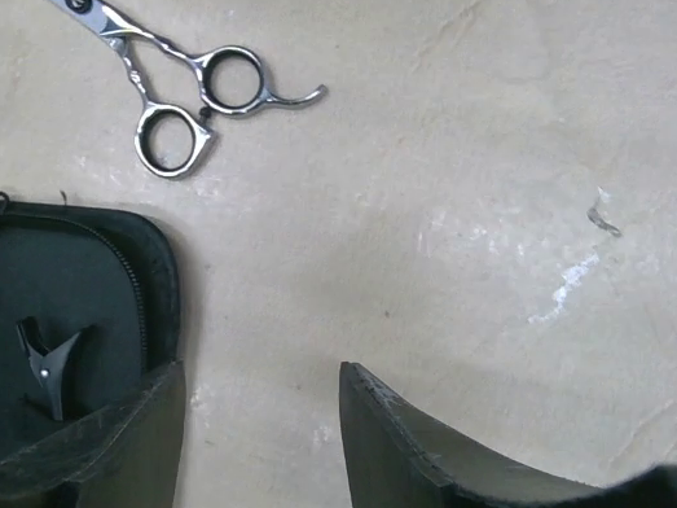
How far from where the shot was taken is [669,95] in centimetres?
19.5

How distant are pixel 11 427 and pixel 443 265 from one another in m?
0.18

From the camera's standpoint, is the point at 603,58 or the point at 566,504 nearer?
the point at 566,504

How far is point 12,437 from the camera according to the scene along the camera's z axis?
0.665 ft

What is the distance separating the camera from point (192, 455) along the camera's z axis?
0.21 m

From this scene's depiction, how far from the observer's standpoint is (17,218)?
0.20m

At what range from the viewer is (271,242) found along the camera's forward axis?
0.20m

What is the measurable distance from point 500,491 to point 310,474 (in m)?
0.15

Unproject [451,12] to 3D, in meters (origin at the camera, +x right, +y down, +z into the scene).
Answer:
(0.037, -0.081, 0.200)

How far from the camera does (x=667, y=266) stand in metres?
0.20

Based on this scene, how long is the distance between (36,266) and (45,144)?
4.9cm

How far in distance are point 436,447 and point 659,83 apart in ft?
0.53

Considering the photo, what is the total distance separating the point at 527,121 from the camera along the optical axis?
19.8 centimetres

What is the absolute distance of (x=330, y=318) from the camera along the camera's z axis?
204mm

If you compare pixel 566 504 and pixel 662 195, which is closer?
pixel 566 504

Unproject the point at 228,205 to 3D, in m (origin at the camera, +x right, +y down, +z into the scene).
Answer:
(-0.041, -0.018, 0.206)

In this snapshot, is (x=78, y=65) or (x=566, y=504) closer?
(x=566, y=504)

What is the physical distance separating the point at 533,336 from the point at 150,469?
14.4 cm

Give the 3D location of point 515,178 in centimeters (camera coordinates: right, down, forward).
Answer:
(5.8, -2.5, 19.9)

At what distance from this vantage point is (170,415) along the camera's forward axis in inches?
4.56
